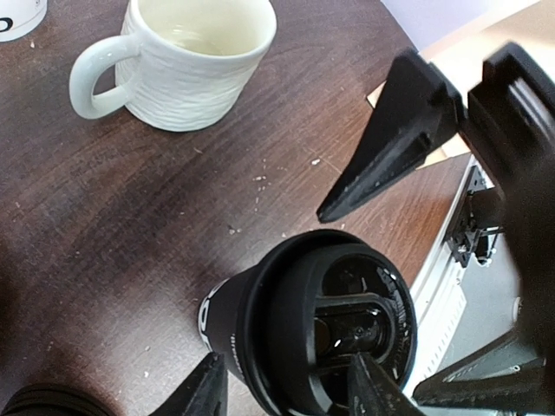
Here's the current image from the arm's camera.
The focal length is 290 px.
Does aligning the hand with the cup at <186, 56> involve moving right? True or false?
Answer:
false
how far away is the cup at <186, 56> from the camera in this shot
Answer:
0.128 m.
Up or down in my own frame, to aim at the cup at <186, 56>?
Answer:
The gripper should go up.
